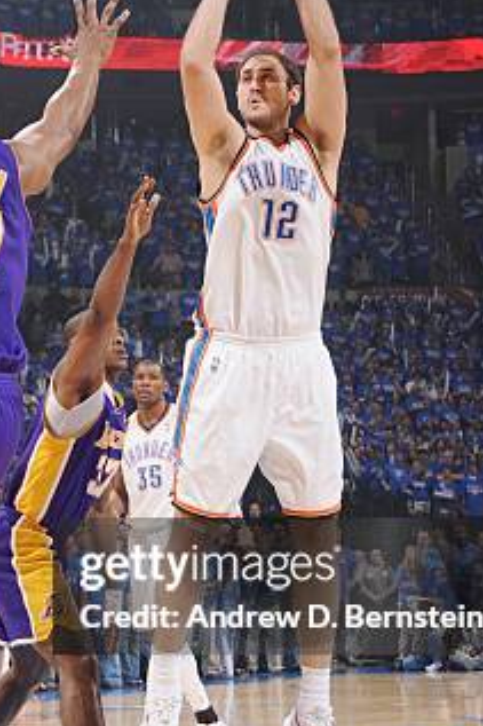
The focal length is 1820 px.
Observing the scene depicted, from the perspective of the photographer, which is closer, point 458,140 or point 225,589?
point 225,589

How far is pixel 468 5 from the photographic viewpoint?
99.7 ft

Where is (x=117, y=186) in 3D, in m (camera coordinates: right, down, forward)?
(-1.95, -2.79, 28.74)

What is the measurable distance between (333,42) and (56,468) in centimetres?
184

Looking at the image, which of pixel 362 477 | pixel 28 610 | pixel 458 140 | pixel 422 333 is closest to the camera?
pixel 28 610

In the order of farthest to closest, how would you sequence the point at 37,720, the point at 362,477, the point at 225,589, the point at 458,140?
the point at 458,140
the point at 362,477
the point at 225,589
the point at 37,720

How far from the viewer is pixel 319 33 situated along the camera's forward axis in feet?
21.3

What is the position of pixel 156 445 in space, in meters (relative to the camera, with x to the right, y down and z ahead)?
(-0.45, 0.43, 9.59)

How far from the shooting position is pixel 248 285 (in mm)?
6627

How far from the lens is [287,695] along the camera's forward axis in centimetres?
1482

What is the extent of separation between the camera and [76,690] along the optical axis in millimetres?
6331

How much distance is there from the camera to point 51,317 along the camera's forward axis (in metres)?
25.3

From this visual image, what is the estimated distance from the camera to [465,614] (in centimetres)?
1791

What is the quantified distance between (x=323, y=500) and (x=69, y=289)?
19.7m

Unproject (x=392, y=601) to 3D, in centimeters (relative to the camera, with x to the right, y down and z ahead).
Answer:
(150, 237, 1825)

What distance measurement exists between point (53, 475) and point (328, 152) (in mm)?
1568

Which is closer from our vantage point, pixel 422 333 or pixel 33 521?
pixel 33 521

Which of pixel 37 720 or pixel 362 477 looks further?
pixel 362 477

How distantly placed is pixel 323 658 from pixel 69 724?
3.17ft

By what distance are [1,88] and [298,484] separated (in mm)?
23993

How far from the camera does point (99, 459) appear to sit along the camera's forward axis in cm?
681

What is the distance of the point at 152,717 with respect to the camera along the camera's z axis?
21.9 feet

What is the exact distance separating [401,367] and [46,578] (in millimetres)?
18753
